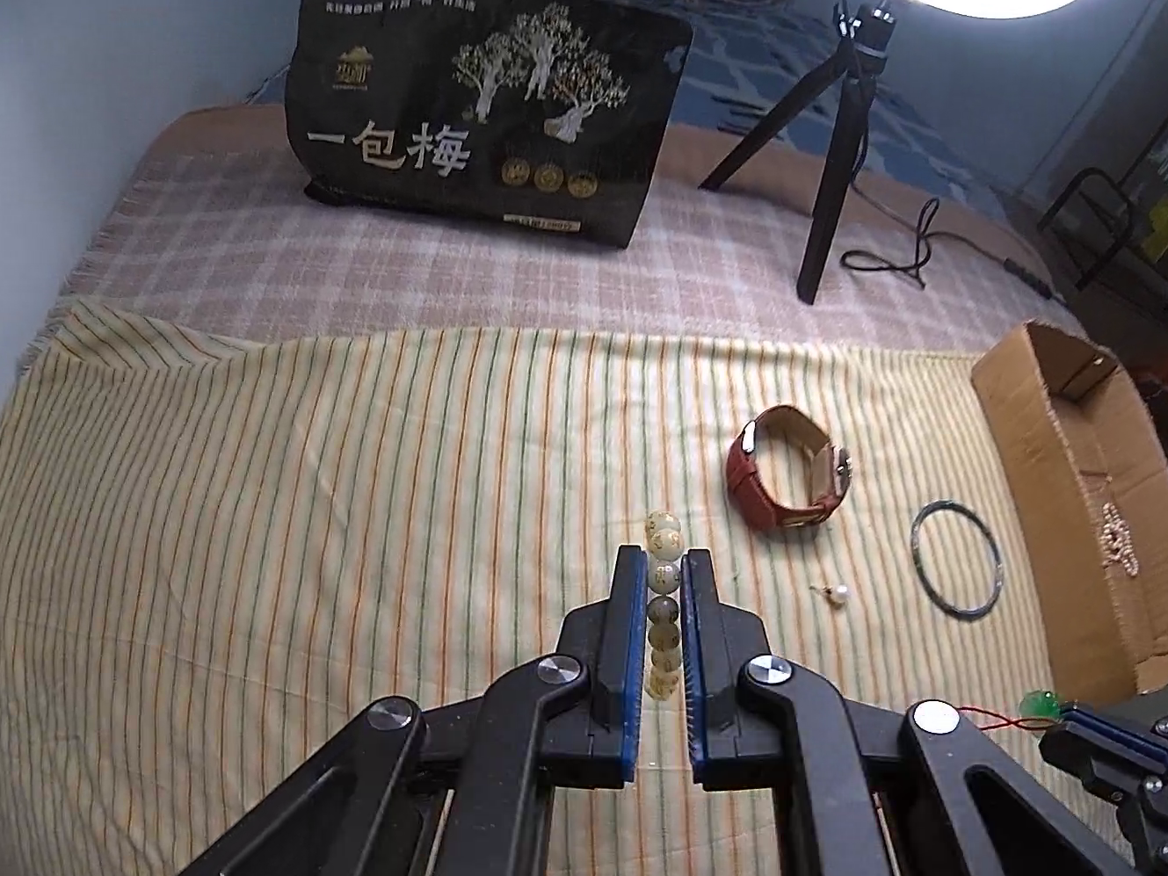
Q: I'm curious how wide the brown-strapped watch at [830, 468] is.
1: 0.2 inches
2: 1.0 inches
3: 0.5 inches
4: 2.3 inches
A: 4: 2.3 inches
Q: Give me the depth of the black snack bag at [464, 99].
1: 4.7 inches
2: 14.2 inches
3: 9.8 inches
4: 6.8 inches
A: 3: 9.8 inches
